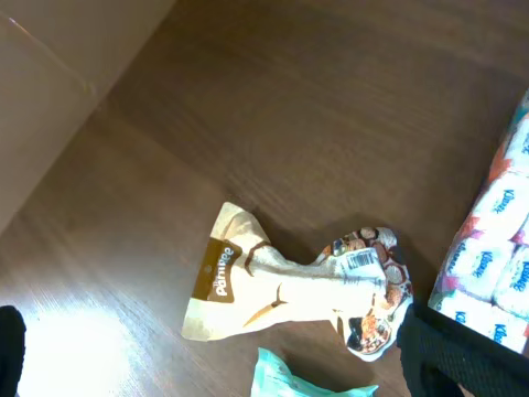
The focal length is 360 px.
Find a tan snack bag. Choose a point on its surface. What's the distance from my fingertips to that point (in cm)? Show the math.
Where the fingertips would meet: at (221, 326), depth: about 9.5 cm
Tan snack bag: at (258, 291), depth: about 36.0 cm
Ahead = object depth - fingertip depth = 36.0 - 9.5 = 26.5 cm
Right of the fingertips: about 3.4 cm
Down from the fingertips: about 5.9 cm
Straight-line distance = sqrt(ahead^2 + right^2 + down^2) = sqrt(26.5^2 + 3.4^2 + 5.9^2) = 27.4 cm
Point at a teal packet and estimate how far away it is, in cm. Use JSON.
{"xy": [270, 379], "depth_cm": 33.9}
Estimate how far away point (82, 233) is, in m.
0.513
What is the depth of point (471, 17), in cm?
40.5
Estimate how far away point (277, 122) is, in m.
0.453
